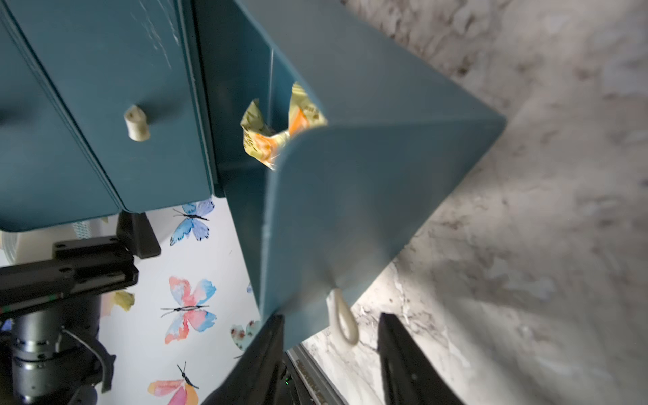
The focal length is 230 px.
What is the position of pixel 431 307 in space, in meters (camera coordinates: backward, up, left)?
(-0.102, -0.045, -0.048)

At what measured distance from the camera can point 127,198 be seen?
20.5cm

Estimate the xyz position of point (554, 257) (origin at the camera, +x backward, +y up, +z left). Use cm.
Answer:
(-6.2, -1.4, -6.2)

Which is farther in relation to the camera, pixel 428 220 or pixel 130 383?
pixel 130 383

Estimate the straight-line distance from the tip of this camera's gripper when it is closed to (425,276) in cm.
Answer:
4.9

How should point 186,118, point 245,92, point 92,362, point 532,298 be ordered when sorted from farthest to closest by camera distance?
point 92,362 > point 245,92 > point 186,118 > point 532,298

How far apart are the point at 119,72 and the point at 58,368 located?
0.265m

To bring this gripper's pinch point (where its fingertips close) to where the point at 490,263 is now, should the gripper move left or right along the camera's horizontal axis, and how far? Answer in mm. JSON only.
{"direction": "right", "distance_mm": 55}

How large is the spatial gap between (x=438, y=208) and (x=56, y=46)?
0.687ft

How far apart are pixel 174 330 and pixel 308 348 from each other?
0.457 m

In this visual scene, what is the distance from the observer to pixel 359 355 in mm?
172

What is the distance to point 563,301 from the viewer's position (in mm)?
61

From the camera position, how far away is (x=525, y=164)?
64 mm

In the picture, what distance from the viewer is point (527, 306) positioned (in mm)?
69

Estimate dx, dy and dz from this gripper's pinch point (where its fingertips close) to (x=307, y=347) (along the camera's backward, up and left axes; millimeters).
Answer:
(-207, -130, 24)

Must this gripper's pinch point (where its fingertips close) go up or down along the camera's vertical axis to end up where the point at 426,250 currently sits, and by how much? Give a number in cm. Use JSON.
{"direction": "up", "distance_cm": 3.1}

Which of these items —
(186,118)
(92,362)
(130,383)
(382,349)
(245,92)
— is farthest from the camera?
(130,383)

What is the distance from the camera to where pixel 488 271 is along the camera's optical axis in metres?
0.078

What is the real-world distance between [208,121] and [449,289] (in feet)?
0.666

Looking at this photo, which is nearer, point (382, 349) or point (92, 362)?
point (382, 349)

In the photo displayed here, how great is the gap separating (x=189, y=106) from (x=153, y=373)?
651 millimetres

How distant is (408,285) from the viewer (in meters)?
0.113

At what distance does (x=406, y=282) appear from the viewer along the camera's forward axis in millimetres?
114

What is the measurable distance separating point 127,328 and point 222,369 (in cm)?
24.2

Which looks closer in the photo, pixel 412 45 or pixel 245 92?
pixel 412 45

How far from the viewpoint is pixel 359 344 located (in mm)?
169

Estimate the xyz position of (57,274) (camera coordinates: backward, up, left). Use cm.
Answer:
(-19.1, -5.8, 22.6)
